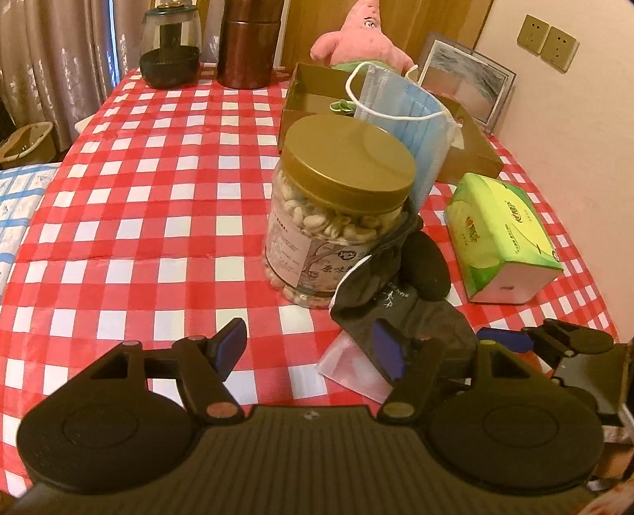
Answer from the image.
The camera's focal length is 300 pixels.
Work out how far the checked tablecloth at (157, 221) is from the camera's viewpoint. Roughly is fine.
It's about 28cm away.
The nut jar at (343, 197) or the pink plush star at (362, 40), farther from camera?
The farther one is the pink plush star.
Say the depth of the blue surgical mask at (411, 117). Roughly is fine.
About 18cm.
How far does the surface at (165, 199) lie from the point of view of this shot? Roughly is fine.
Close to 30cm.
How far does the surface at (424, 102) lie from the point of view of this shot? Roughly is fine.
Looks like 18cm.
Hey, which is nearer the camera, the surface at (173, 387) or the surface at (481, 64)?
The surface at (173, 387) is in front.
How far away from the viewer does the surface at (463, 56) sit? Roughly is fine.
Estimated at 50cm.
